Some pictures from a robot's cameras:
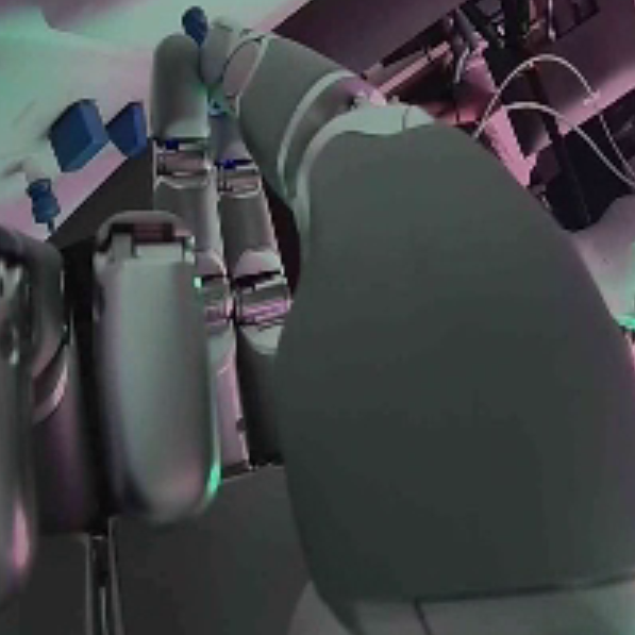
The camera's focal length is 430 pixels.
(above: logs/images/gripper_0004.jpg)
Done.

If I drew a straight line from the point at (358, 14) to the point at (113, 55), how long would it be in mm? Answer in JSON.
{"estimate_mm": 241}
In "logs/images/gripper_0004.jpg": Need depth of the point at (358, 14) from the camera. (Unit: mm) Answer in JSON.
{"estimate_mm": 315}
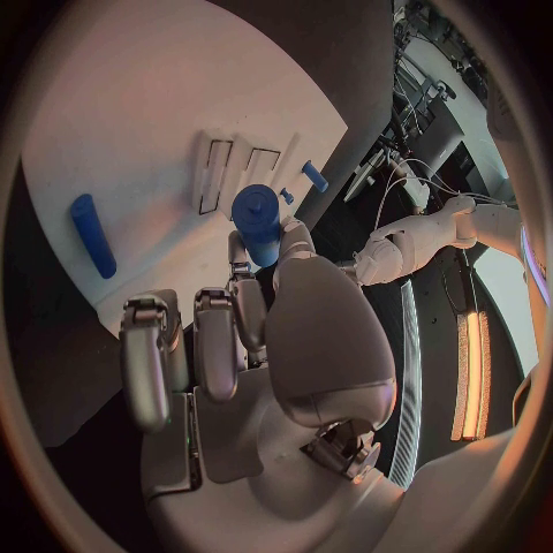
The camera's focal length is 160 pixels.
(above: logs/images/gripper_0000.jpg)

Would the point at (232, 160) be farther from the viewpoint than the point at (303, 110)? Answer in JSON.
{"estimate": false}
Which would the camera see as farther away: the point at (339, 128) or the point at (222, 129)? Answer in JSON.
{"estimate": "point at (339, 128)"}
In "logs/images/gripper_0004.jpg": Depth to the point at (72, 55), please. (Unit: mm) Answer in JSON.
{"estimate_mm": 125}
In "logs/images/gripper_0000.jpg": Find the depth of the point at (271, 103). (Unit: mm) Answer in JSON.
{"estimate_mm": 98}
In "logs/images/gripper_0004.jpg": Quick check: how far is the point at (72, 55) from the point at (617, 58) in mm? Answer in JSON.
{"estimate_mm": 1622}
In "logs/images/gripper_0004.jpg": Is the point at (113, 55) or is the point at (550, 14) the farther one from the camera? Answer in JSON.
{"estimate": "point at (550, 14)"}
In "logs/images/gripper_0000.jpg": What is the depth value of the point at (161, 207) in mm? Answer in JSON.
{"estimate_mm": 95}
